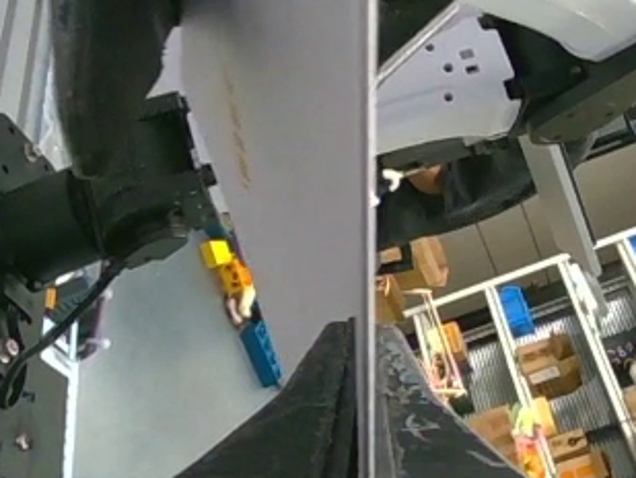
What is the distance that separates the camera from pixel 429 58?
1.762 feet

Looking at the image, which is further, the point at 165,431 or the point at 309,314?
the point at 165,431

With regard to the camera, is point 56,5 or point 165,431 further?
point 165,431

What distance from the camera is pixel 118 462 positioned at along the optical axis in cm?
61.9

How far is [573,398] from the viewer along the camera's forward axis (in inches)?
162.98

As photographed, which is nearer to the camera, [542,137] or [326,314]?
[326,314]

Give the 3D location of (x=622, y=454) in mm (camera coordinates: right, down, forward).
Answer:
(1364, 961, 3880)

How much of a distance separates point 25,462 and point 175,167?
18.8cm

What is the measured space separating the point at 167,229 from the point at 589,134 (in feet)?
0.891

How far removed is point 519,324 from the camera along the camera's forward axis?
4509 millimetres

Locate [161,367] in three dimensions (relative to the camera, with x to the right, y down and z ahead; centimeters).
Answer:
(-12.7, 10.6, 73.9)

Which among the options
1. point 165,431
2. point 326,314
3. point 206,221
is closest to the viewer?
point 326,314

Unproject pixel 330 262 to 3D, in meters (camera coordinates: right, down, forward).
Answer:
(0.002, 0.003, 0.131)

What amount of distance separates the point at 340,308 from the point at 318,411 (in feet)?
0.105

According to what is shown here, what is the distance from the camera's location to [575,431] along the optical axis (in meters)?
4.057

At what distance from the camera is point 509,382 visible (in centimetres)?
429.4

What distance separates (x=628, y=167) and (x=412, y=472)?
208.54 inches

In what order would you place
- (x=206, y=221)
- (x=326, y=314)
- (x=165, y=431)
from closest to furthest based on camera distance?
(x=326, y=314) → (x=206, y=221) → (x=165, y=431)

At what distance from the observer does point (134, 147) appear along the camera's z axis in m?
0.521

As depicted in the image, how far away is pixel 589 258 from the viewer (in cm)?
112.1

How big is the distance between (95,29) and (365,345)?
0.071 m

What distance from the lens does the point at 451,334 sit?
4557 millimetres
